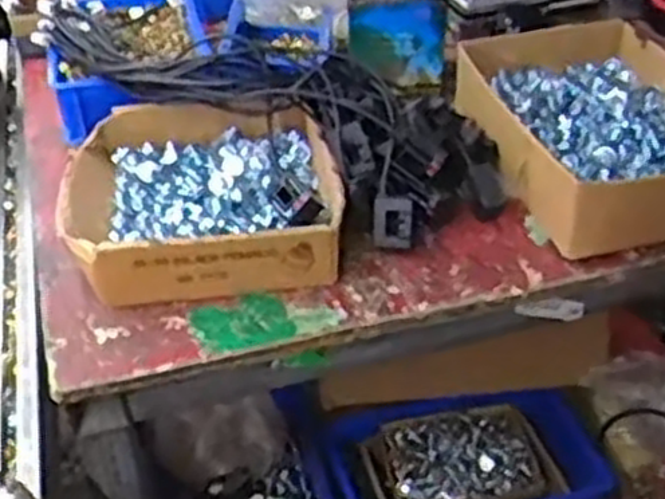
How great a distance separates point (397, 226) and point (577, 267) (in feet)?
0.463

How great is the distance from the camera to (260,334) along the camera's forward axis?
0.682 m

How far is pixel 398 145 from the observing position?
2.452ft

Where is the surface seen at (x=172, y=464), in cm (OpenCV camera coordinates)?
(-17.8, 24.0, 106.8)

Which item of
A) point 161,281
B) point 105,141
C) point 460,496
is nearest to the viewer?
point 161,281

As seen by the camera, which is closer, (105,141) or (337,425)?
(105,141)

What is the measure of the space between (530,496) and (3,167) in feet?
2.168

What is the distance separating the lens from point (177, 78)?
79.0 cm

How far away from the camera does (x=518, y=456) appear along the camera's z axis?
1.101 m

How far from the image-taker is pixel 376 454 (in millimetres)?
1145

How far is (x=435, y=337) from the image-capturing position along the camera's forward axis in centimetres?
72.1

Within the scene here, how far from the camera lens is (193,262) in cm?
69.3

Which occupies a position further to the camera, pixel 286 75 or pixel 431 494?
pixel 431 494

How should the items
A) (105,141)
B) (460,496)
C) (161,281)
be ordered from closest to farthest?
(161,281) → (105,141) → (460,496)

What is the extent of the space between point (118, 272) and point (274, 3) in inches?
17.08

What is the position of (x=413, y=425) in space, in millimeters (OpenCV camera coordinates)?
(98, 212, 1140)

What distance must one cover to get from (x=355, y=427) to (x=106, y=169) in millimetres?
472

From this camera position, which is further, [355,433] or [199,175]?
[355,433]

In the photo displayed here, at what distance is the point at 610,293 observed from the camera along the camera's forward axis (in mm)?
743

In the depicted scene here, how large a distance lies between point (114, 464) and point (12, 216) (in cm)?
26.7

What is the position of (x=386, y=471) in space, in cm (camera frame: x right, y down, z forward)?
(6.4, 26.2, 112.1)

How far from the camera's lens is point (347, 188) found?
74.7cm

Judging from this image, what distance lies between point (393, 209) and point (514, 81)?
23.1 cm
